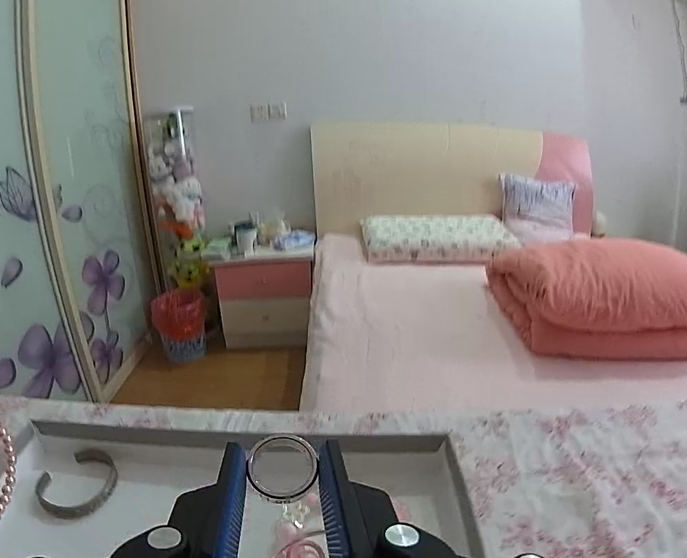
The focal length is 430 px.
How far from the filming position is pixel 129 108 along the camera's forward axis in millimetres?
1897

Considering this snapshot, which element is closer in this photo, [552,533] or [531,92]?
[552,533]

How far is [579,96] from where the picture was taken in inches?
78.36

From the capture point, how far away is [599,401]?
84.8 cm

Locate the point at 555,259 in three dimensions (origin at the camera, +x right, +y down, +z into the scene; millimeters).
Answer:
(593, -73, 1105)

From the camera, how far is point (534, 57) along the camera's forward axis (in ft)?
6.347

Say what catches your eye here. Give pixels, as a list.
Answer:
- dark ring-shaped bangle [281,476]

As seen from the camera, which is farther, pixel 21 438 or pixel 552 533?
pixel 21 438

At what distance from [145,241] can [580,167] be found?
2.335 meters

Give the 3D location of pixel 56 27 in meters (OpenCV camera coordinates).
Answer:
(-1.060, -1.072, 1.220)

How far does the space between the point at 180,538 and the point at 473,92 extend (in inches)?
90.53

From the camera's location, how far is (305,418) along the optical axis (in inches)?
13.45

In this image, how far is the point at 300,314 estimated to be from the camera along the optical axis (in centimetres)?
194.5

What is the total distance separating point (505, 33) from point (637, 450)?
226.2 cm

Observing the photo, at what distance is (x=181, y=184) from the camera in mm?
1915

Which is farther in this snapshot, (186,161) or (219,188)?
(219,188)

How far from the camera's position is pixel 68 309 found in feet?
4.473

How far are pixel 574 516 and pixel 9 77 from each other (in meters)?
1.712
